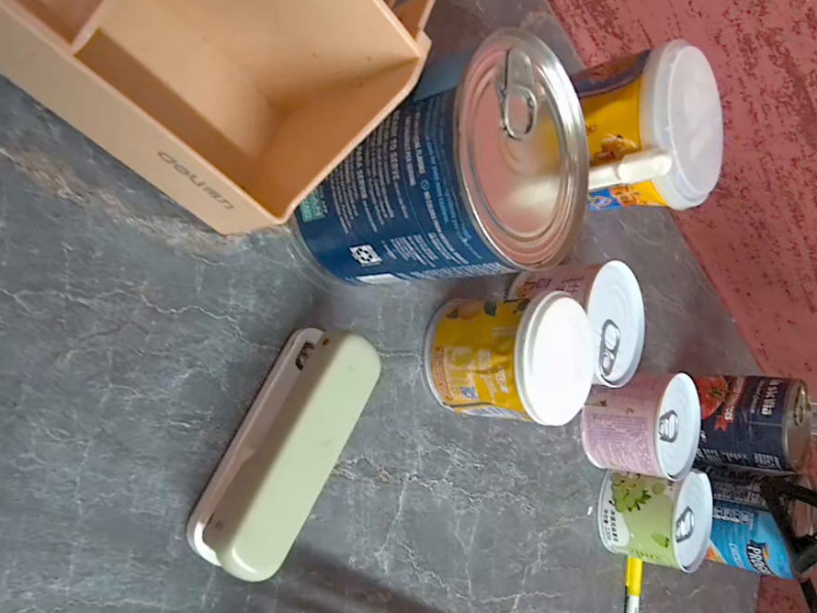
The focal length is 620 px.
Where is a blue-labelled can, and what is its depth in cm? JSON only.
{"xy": [455, 194], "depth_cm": 21.9}
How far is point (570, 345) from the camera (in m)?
0.330
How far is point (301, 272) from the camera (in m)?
0.298
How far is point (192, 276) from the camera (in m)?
0.260
